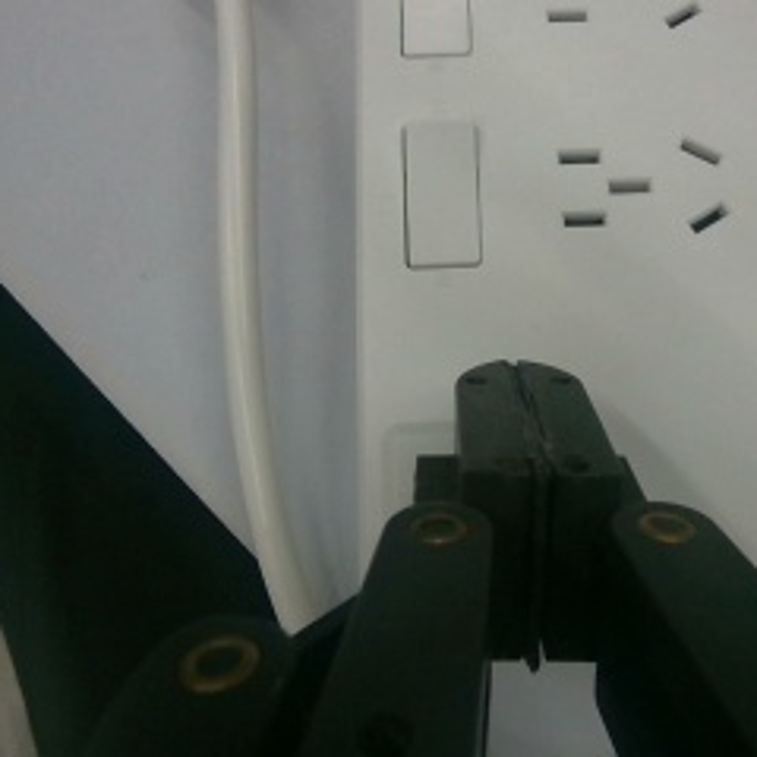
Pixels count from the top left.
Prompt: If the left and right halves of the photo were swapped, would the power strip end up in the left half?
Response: Yes

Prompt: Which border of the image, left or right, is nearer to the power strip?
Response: Right

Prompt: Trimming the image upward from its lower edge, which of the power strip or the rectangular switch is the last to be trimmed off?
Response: The rectangular switch

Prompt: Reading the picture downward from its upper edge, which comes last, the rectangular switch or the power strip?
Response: The power strip

